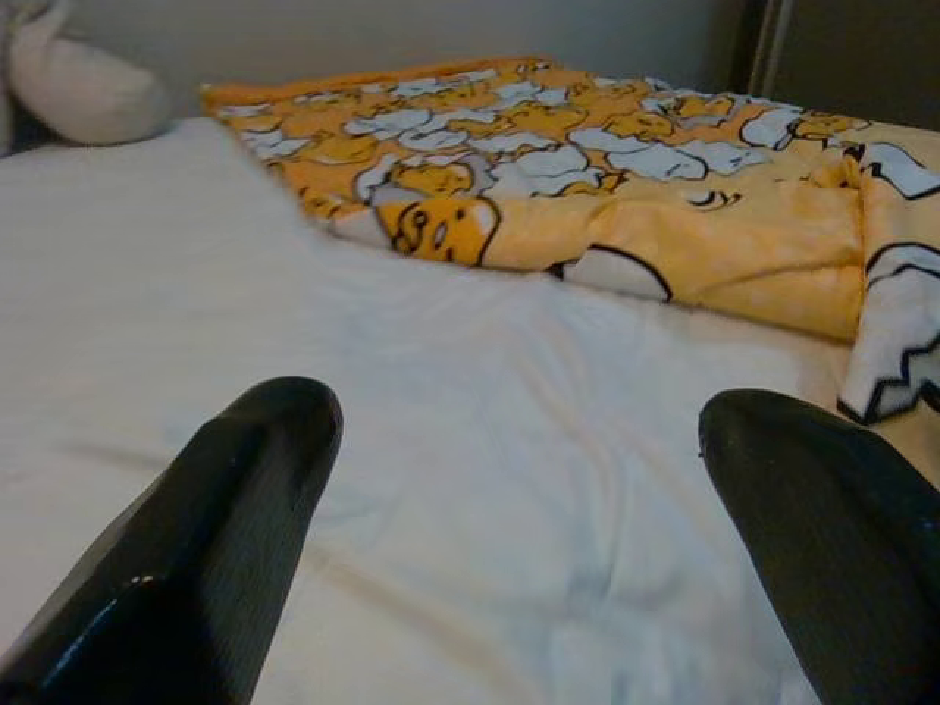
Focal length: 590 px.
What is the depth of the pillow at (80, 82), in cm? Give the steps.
Physical size ≈ 14.0 cm
Edges: (45, 124), (107, 53)
Size in the image = √((107 − 45)² + (124 − 53)²) = 94 px
Depth = focal length × physical size / size in the image = 590 × 14.0 / 94 = 87.9 cm
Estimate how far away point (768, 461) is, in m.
0.083
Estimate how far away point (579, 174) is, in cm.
68.0
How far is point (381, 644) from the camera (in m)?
0.250
